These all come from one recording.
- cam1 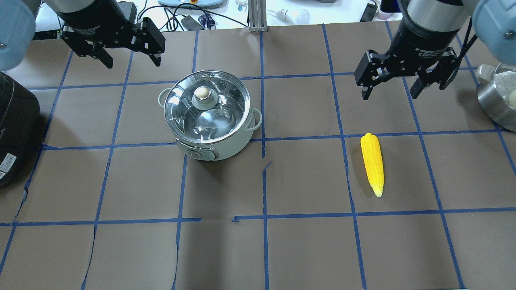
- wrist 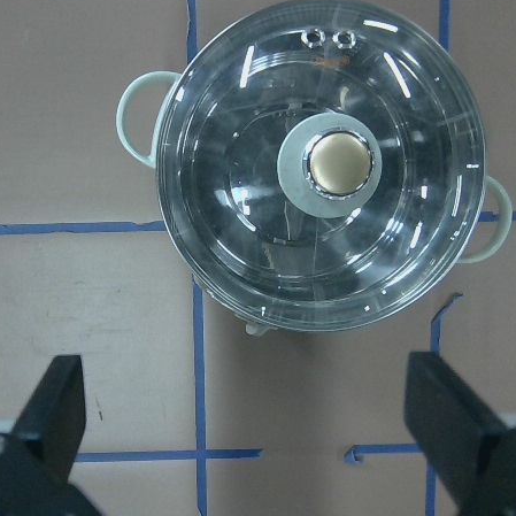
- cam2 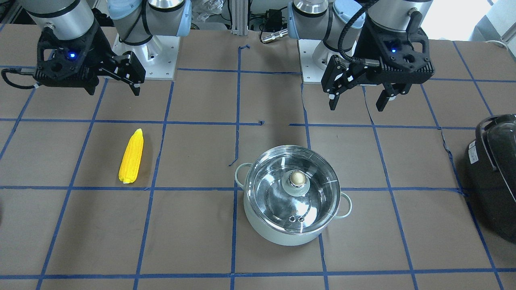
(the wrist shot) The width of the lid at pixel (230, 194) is 9.3 in.
